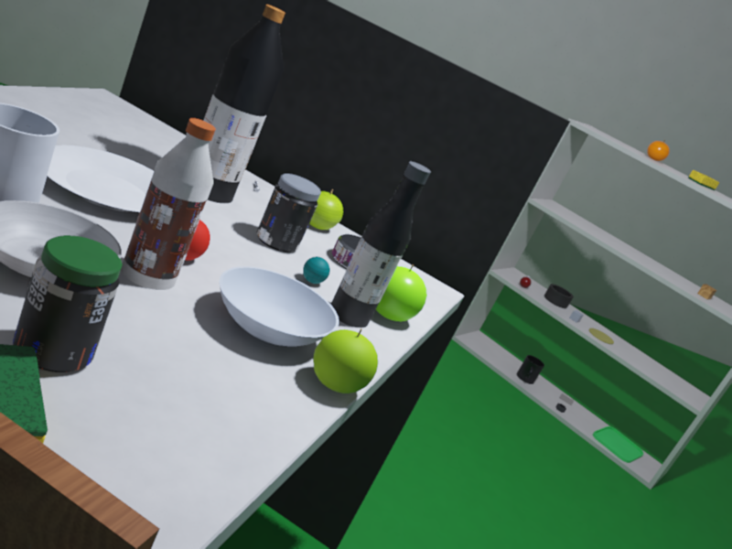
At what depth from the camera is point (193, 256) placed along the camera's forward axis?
0.957 metres

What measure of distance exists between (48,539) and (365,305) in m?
0.625

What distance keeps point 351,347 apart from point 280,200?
36.4cm

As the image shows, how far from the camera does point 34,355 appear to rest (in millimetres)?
638

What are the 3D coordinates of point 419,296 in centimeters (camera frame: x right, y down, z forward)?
(7.6, 3.0, 105.3)

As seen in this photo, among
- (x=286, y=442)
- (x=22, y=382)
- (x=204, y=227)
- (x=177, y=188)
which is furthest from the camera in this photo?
(x=204, y=227)

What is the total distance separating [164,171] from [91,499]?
48.7 cm

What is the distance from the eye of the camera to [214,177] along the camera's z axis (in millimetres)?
1181

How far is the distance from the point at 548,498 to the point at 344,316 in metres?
1.430

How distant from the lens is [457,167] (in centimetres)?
134.0

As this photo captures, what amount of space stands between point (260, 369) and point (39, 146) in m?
0.352

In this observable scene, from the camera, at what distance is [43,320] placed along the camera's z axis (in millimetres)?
640

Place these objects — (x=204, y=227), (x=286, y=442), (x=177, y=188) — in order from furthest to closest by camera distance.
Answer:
(x=204, y=227), (x=177, y=188), (x=286, y=442)

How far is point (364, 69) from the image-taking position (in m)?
1.365

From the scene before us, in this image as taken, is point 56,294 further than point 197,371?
No

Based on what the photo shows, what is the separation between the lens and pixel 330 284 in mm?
1109

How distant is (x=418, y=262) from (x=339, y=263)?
25.9 centimetres

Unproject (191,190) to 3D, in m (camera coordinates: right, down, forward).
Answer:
(-0.194, -0.093, 0.828)

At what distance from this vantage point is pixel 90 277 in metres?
0.632

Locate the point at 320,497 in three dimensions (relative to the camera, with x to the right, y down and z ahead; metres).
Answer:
(-0.097, 0.476, 1.593)

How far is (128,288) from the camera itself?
0.851 meters

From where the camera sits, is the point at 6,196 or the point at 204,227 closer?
the point at 6,196

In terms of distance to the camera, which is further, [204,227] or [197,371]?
[204,227]
